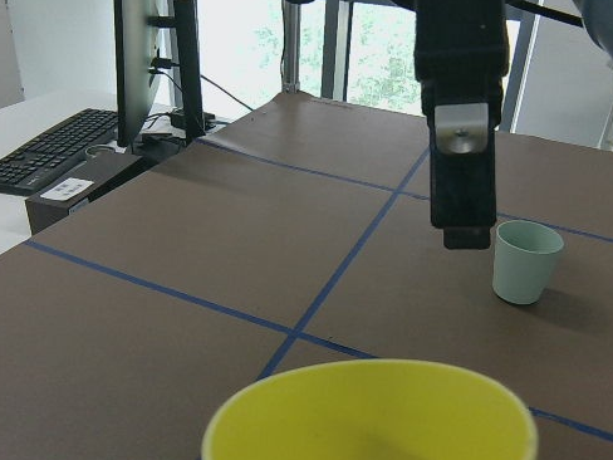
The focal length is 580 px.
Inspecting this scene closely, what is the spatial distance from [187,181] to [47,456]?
53.2 cm

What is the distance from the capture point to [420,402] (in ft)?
0.517

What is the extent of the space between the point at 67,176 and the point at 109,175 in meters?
0.069

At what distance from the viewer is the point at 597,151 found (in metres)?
1.163

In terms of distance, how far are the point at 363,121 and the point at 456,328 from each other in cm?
68.0

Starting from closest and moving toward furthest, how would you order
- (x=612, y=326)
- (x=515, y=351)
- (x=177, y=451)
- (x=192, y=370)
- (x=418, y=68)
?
(x=418, y=68) → (x=177, y=451) → (x=192, y=370) → (x=515, y=351) → (x=612, y=326)

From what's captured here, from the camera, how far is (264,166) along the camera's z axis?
1.028m

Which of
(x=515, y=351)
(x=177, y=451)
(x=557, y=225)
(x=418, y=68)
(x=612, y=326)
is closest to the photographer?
(x=418, y=68)

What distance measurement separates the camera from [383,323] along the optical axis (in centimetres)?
67.1

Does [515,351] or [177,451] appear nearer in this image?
[177,451]

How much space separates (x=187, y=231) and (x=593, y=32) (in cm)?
61.3

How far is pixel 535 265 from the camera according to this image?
2.222ft

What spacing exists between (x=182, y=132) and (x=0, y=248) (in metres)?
0.475

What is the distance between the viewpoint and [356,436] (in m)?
0.160

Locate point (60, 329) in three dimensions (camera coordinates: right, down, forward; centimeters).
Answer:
(-26.4, 10.7, 64.0)

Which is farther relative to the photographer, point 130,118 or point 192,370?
point 130,118

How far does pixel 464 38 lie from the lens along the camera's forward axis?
20.1cm

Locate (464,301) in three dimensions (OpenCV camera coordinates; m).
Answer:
(0.194, 0.087, 0.712)

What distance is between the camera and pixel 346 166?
1.044m

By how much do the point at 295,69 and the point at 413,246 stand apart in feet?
2.175

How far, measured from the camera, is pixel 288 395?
157 mm

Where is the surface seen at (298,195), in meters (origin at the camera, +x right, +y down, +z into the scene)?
(-0.013, -0.056, 0.939)

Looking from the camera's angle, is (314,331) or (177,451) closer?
(177,451)
